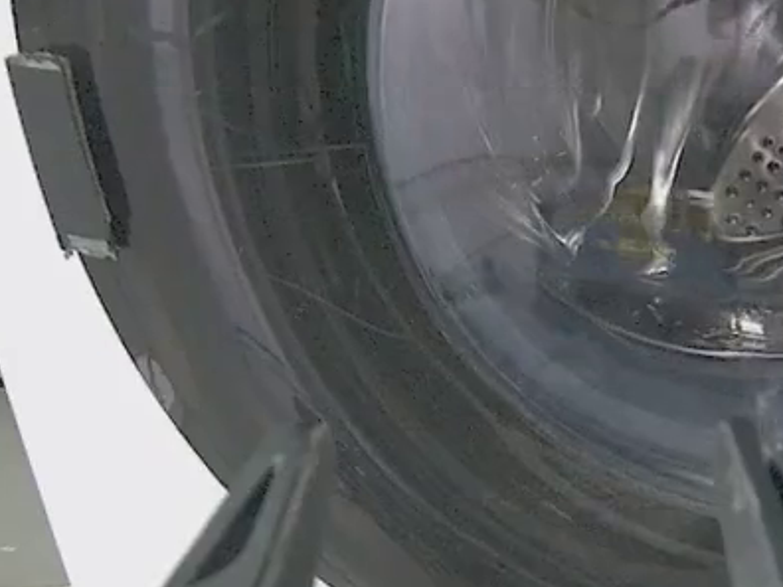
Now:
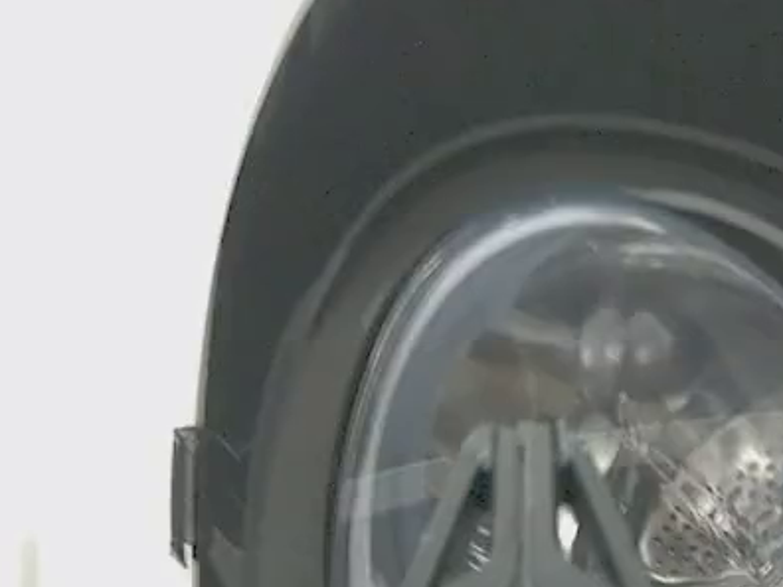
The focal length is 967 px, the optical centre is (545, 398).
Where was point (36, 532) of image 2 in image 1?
hidden
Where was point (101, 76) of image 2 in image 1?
out of view
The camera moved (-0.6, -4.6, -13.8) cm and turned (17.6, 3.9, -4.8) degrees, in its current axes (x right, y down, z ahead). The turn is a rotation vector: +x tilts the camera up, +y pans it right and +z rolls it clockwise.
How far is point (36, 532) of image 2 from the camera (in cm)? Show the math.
Same point in image 1: hidden, so can't triangulate
Depth by eye ≈ 105.7 cm
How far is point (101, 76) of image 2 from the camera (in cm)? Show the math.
Same point in image 1: out of view, so can't triangulate
Depth by eye ≈ 41.1 cm
